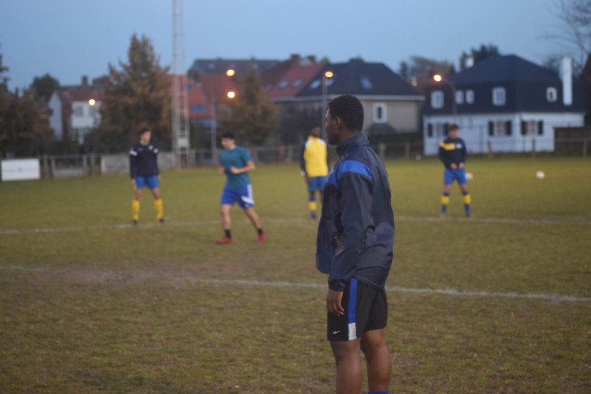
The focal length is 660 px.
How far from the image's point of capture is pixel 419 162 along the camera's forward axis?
47.0m

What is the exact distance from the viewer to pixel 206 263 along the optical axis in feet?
34.3

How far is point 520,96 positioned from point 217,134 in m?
29.9

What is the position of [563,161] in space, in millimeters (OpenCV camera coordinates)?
(15556, -2047, 38562)

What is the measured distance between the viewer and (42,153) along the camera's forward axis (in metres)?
58.3

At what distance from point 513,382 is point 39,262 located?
8131mm

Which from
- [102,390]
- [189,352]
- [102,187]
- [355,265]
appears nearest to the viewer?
[355,265]

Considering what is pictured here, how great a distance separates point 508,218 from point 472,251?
14.4ft

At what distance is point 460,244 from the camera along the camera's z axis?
11.6 meters

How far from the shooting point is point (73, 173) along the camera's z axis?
138ft

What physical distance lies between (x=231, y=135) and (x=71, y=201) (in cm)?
1262

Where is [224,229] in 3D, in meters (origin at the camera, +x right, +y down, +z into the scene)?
(-1.34, 0.62, 12.45)

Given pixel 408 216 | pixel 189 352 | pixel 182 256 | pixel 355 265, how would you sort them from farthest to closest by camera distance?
pixel 408 216 > pixel 182 256 > pixel 189 352 > pixel 355 265

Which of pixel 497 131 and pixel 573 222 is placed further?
pixel 497 131

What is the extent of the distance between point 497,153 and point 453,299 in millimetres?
43824

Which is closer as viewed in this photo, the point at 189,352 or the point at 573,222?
the point at 189,352

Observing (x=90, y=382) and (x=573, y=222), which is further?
(x=573, y=222)

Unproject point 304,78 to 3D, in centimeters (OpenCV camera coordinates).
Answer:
(100, -1328, 7406)

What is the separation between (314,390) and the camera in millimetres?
4973

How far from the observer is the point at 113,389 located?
198 inches

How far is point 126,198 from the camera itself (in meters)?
23.6

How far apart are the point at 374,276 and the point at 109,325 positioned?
3892 mm

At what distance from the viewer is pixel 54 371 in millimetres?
5441
